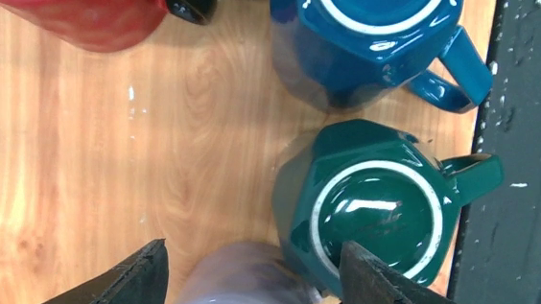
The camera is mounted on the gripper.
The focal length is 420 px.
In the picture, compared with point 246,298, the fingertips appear higher.
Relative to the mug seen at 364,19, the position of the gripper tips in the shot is lower.
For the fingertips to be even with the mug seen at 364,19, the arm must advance 5.6 cm.
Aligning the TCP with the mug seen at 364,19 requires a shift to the right.
